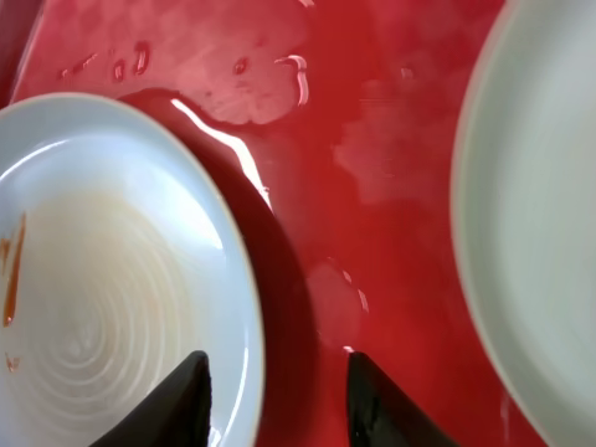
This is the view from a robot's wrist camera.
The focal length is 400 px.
- In three-dimensional space, how far apart are the faintly smeared plate seen at column 592, row 211 and the red tray floor seen at column 381, row 186?
- 0.059 meters
- Length of the straight line joining the spot at pixel column 443, row 426 and the spot at pixel column 558, row 373?
- 0.036 meters
- I want to know how far the red tray floor seen at column 381, row 186 is from the camera.
- 0.135 meters
- In this picture, how far from the camera is the spot at pixel column 390, row 320?
- 0.132 meters
- If I'm looking through this camera, how far away is the spot at pixel column 443, row 426?
- 0.125 meters
- Depth reading at the faintly smeared plate seen at column 592, row 211?
- 0.118 meters
- Find the distance between the spot at pixel column 430, row 383 and the camera.
- 0.127 meters
